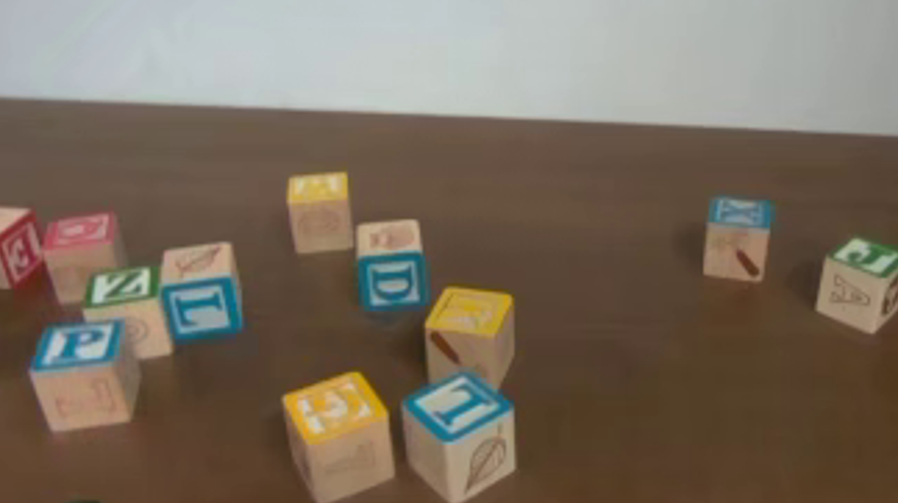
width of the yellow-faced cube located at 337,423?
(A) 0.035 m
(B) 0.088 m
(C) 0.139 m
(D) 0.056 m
(A) 0.035 m
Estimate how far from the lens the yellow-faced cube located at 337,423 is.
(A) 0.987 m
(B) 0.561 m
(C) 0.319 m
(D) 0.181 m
(C) 0.319 m
